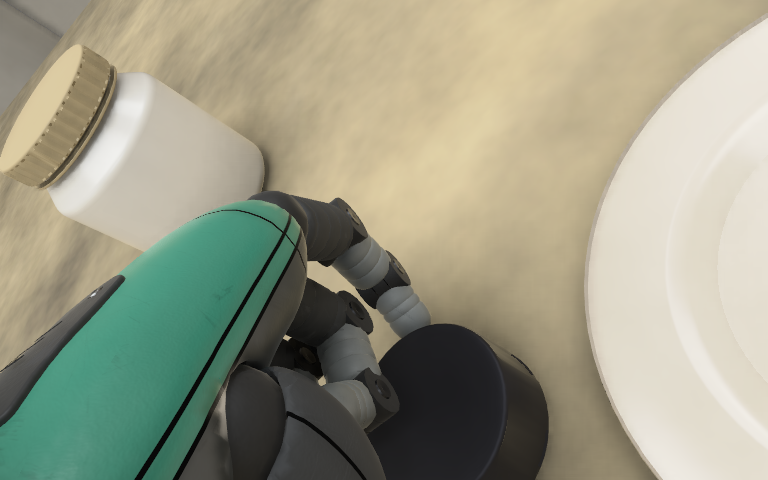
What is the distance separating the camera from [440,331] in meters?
0.188

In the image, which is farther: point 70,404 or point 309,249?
point 309,249

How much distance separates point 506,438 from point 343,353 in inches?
1.95

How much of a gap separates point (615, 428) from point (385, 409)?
0.062 m

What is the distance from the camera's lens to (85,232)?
0.516 meters

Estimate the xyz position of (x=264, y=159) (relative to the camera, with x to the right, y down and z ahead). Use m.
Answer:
(-0.070, -0.047, 0.362)

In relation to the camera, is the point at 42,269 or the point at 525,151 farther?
the point at 42,269

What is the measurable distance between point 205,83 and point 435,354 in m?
0.367

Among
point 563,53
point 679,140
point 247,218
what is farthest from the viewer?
point 563,53

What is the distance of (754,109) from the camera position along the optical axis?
6.53 inches

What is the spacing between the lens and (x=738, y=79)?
17.2 cm

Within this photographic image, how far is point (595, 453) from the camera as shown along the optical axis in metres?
0.166

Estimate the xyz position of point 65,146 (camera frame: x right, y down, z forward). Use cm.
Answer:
(-14.6, -4.3, 28.2)

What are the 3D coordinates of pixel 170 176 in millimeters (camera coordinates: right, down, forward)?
(-106, -31, 305)

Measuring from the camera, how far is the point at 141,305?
0.097 m

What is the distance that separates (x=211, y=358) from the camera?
94 millimetres

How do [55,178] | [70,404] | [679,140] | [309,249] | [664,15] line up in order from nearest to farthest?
[70,404]
[309,249]
[679,140]
[664,15]
[55,178]

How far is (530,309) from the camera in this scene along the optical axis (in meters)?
0.199

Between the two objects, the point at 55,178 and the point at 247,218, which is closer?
the point at 247,218

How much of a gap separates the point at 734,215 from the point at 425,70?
0.167 m

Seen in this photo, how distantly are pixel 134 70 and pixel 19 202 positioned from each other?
0.741ft

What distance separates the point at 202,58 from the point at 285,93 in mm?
167

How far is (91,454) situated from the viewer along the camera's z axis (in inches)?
2.92
